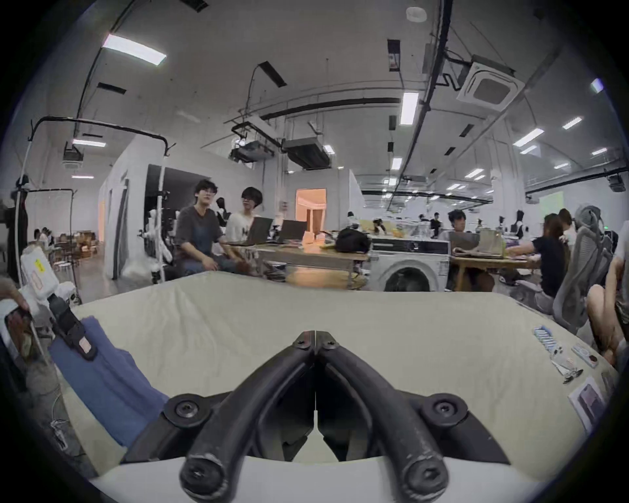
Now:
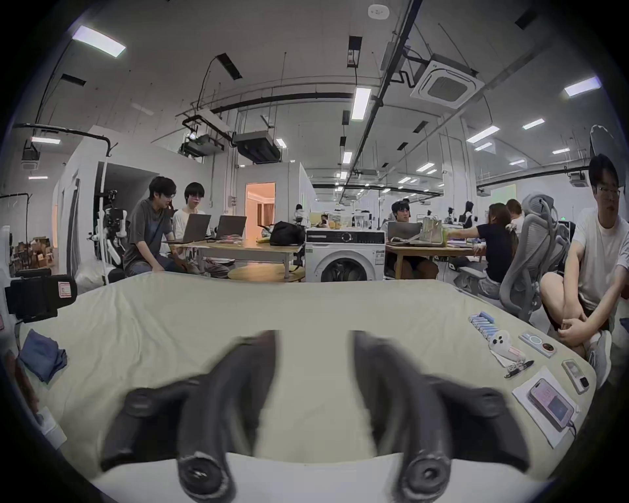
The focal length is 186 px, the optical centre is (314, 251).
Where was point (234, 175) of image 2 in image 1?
[284, 180]
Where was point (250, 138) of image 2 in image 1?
[299, 144]
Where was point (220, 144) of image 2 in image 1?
[270, 151]
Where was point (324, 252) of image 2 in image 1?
[390, 261]
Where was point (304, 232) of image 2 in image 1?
[369, 239]
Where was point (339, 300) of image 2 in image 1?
[415, 311]
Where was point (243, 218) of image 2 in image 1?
[304, 223]
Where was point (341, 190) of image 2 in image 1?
[390, 196]
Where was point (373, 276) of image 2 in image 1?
[436, 286]
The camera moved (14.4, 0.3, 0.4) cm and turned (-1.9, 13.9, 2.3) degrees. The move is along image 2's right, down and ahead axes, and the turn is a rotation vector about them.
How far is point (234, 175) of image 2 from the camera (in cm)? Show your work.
Same point in image 1: (284, 180)
Lens distortion: too large to triangulate
Depth ≈ 593.3 cm
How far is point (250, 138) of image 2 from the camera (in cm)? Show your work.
Same point in image 1: (299, 144)
Lens distortion: too large to triangulate
Depth ≈ 446.9 cm
